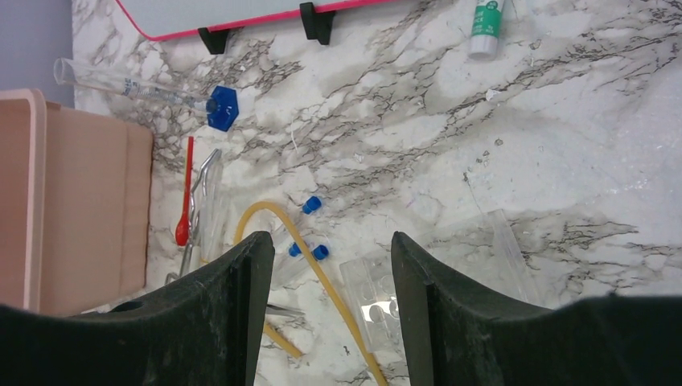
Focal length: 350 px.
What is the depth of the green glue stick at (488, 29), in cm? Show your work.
Actual span ≈ 1.8 cm
Endpoints: (472, 27), (498, 31)
Span in pixels = sqrt((498 - 472)^2 + (31 - 27)^2) = 26 px
Distance from the camera = focal length * actual span / span in pixels = 350 * 1.8 / 26 = 24.2 cm
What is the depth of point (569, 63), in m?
0.236
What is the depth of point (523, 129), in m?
0.251
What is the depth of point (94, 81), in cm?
30.6
